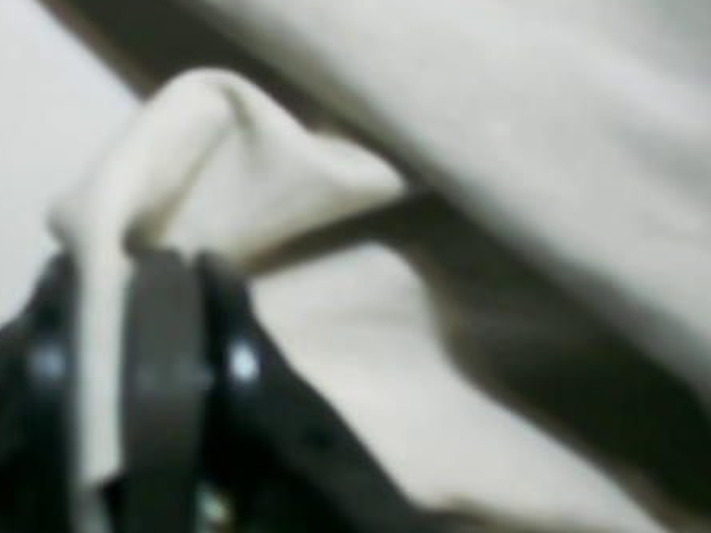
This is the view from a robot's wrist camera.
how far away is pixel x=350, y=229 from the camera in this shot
141 mm.
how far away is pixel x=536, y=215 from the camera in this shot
138 mm.
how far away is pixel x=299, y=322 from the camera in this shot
139 mm.
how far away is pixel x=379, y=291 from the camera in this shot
143 mm.
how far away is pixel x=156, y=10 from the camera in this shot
136 mm.
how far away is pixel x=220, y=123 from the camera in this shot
129 mm.
